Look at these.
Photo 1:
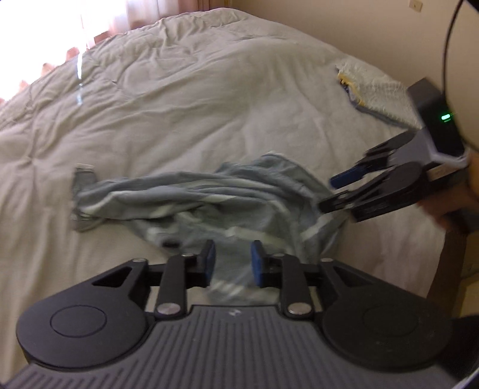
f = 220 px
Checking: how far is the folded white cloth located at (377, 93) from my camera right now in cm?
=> 54
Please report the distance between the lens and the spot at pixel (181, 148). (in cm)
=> 40
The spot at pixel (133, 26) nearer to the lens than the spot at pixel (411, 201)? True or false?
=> false
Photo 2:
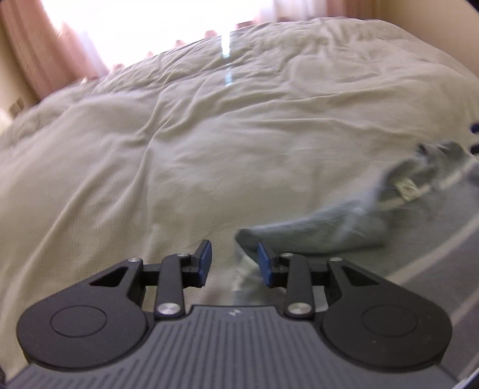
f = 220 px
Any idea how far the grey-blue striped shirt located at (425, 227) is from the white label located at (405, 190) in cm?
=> 6
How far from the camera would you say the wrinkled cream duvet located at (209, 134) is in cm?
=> 33
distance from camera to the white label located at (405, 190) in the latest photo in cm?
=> 22
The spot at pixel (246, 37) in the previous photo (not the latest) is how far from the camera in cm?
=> 71
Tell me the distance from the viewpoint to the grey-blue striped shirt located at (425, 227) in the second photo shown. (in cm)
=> 18
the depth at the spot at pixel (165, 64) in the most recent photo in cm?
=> 65
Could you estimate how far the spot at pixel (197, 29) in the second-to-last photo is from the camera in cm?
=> 82
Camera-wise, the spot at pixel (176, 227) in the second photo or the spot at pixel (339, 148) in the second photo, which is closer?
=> spot at pixel (176, 227) in the second photo
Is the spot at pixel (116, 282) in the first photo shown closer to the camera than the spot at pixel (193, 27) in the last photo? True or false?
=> true
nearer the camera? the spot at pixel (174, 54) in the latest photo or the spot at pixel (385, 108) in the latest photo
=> spot at pixel (385, 108) in the latest photo
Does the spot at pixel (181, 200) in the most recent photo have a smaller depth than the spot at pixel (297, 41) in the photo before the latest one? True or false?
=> true
